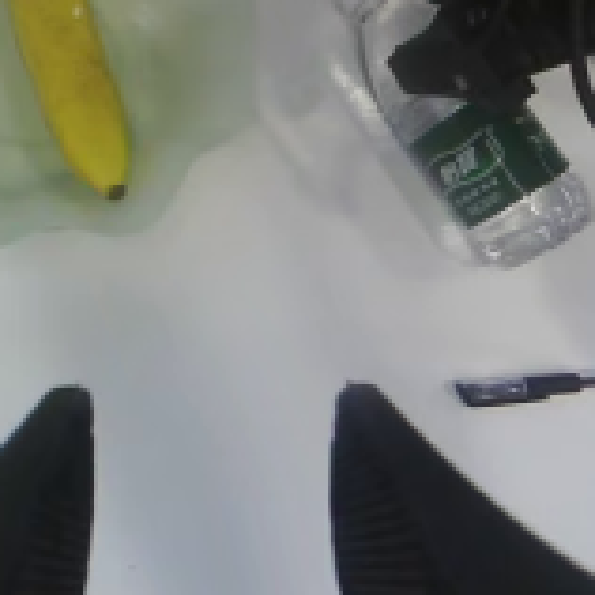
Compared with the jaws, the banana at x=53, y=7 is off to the left.
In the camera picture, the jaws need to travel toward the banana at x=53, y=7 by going up.
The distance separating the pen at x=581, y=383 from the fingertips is 15.5 inches.
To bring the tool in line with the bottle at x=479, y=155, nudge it right.
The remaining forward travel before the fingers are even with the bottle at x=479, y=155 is 12.0 inches.
